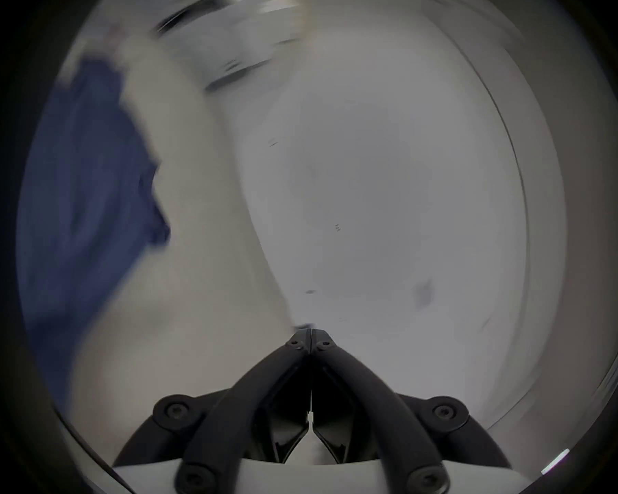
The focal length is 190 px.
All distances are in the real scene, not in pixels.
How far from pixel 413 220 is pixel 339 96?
98.4 cm

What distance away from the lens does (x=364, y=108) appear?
1048 mm

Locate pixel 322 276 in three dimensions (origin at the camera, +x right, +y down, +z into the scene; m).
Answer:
(0.087, 0.189, 1.222)

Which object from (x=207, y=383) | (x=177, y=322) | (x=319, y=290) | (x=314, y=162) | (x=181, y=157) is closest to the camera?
(x=177, y=322)

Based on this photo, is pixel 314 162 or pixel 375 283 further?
pixel 375 283

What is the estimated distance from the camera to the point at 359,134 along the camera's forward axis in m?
1.079

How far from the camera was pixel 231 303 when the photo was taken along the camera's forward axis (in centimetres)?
55.8

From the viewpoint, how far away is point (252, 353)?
61.3 centimetres

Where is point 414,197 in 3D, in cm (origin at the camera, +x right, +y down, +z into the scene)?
(71.4, -33.3, 115.9)

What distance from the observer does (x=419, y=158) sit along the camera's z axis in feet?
3.655

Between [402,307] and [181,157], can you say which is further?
[402,307]

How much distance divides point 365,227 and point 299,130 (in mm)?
744

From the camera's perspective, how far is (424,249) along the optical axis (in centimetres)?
122.6

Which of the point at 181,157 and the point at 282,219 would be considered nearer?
the point at 181,157

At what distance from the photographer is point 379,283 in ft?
4.107

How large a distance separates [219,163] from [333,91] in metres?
0.953

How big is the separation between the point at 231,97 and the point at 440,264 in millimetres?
1905

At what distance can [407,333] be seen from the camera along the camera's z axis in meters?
1.347

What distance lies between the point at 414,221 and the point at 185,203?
1287mm

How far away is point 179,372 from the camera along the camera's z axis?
251mm

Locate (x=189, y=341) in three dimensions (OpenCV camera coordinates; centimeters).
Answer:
(-23.9, 18.9, 31.0)

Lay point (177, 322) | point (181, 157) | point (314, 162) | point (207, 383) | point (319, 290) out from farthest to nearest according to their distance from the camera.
point (319, 290)
point (314, 162)
point (181, 157)
point (207, 383)
point (177, 322)

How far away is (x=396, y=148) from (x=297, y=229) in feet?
2.799
